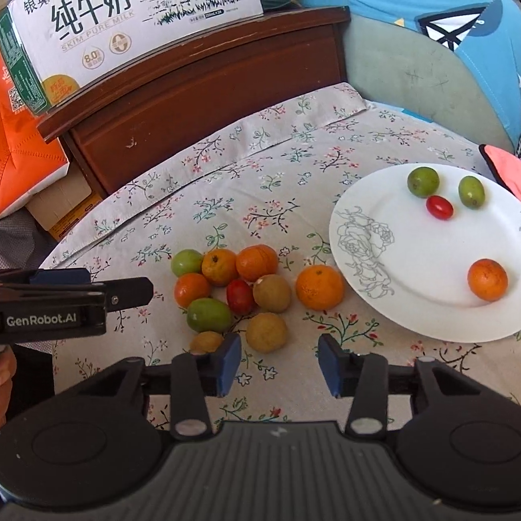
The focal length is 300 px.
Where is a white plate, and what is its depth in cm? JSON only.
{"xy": [407, 261], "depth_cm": 22.3}
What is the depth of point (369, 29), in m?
0.348
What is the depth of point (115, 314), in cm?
26.0
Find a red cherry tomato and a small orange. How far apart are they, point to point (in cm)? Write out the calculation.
Red cherry tomato: at (439, 206), depth ~ 23.5 cm
Small orange: at (256, 261), depth ~ 22.9 cm
Offset in the image plane ~ 16.7 cm
Depth offset = 23.5 - 22.9 = 0.6 cm
Distance = sqrt(offset in the image plane**2 + depth offset**2) = sqrt(16.7**2 + 0.6**2) = 16.7 cm
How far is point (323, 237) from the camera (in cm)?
25.9
